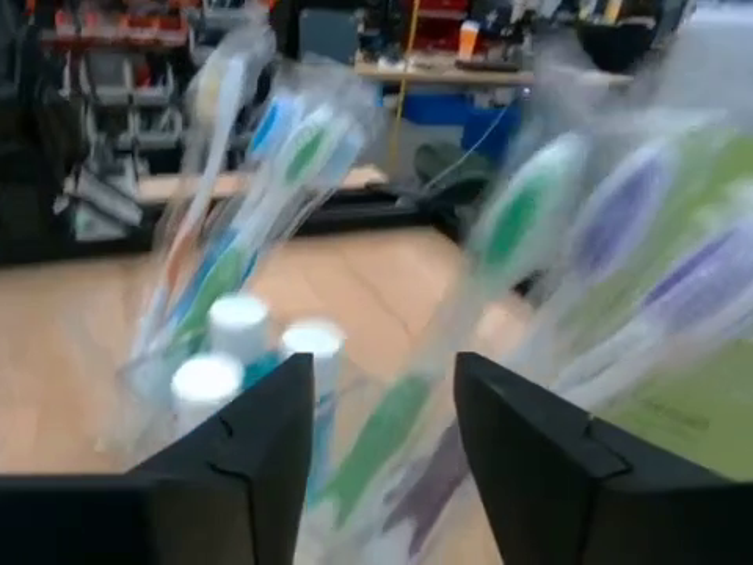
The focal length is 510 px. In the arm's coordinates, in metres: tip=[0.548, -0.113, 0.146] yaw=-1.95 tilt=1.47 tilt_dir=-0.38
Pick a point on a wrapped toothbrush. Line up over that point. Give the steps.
Wrapped toothbrush: at (383, 427)
Going straight down, the gripper lands: below the image
Offset right in the image ≈ 0.005 m
Offset up in the image ≈ 0.020 m
Image right, in the arm's axes = (cos(yaw), sin(yaw)) = (cos(-1.95), sin(-1.95)) = (-0.370, -0.929)
Image up, in the arm's axes = (-sin(yaw), cos(yaw)) = (0.929, -0.370)
Move = offset right × image right + offset up × image up = 0.005 × (-0.370, -0.929) + 0.020 × (0.929, -0.370) = (0.017, -0.012) m
Goal = tip + move = (0.548, -0.113) + (0.017, -0.012) = (0.565, -0.125) m
Distance to move = √(0.017² + (-0.012)²) = 0.021 m
Lined up before the move (within 0.02 m)? 0.021 ≥ 0.02, so no
